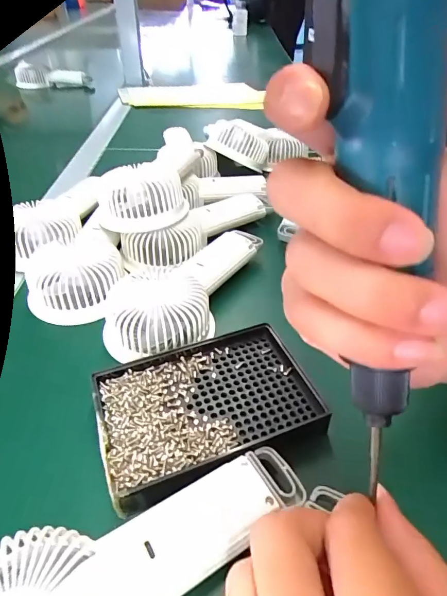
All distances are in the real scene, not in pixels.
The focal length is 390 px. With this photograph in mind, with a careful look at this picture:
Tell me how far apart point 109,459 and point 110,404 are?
0.038 metres

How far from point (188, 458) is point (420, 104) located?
20.4cm

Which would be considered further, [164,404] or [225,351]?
[225,351]

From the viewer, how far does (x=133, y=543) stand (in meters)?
0.185

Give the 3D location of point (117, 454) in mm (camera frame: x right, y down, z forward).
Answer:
(-62, 91, 229)

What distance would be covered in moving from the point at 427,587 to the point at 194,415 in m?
0.152

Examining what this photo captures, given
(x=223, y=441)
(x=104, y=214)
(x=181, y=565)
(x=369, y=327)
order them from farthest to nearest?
(x=104, y=214), (x=223, y=441), (x=181, y=565), (x=369, y=327)

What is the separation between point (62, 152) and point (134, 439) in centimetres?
131.2

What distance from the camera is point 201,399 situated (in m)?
0.266

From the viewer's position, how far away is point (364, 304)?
12.2cm

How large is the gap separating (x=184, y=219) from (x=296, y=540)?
1.026 feet

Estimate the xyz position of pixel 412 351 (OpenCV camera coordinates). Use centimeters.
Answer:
(5.9, 1.7, 12.3)

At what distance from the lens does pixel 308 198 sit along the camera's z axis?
4.81 inches

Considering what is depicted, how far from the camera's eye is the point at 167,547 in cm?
18.4

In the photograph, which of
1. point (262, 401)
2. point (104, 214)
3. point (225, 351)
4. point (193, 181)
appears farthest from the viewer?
point (193, 181)

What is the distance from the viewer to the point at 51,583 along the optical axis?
0.166 meters

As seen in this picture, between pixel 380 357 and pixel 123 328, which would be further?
pixel 123 328

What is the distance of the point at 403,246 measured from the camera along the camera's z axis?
116 millimetres

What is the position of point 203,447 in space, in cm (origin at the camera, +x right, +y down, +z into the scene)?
(-1.2, 8.9, 23.7)

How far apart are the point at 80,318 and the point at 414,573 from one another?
0.931ft

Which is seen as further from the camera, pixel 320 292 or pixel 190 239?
pixel 190 239

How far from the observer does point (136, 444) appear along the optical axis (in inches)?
9.18

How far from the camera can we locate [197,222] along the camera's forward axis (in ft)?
1.340
